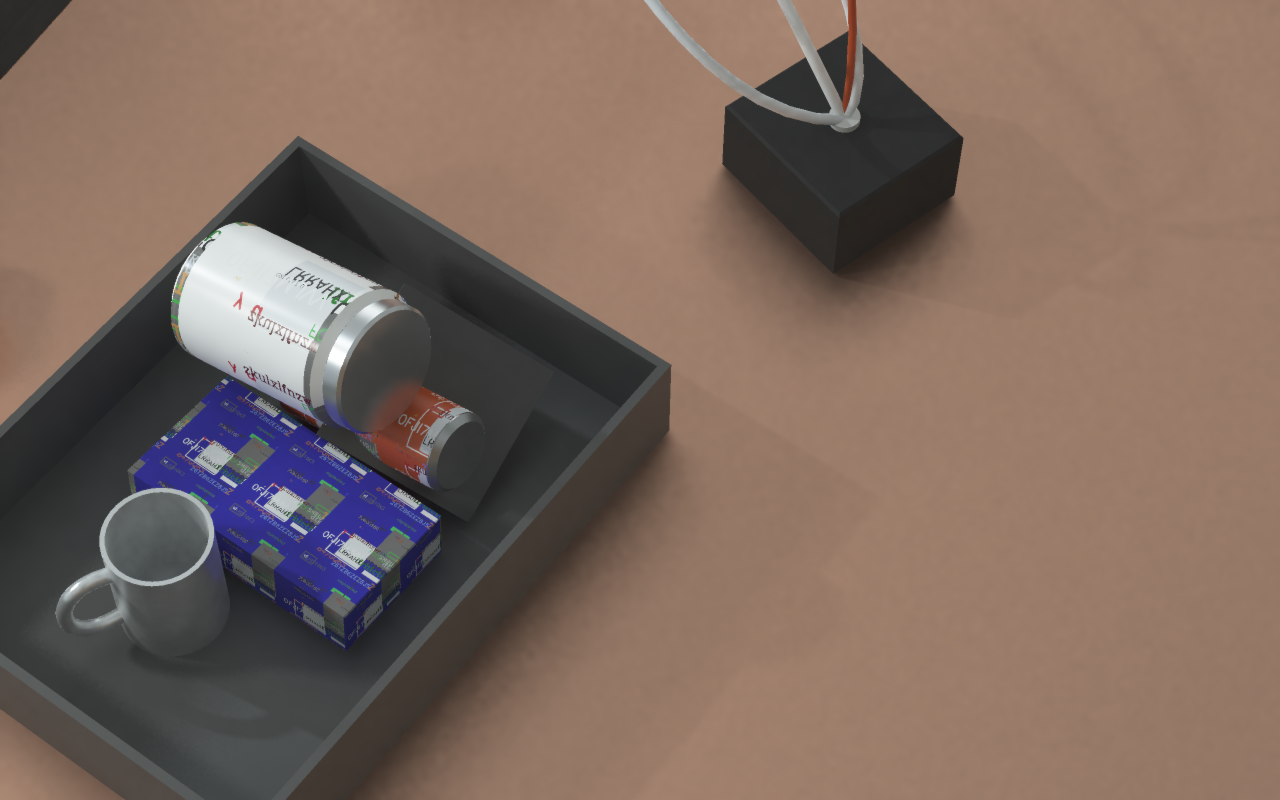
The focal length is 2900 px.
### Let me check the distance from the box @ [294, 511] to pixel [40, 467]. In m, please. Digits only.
0.17

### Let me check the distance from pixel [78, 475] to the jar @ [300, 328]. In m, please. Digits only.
0.21

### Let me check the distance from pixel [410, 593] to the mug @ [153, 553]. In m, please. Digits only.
0.16

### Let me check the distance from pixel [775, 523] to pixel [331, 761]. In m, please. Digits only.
0.33

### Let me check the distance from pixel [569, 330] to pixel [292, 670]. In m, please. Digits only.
0.28

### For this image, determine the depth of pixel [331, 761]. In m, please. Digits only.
1.66

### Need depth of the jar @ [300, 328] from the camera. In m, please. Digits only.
1.71

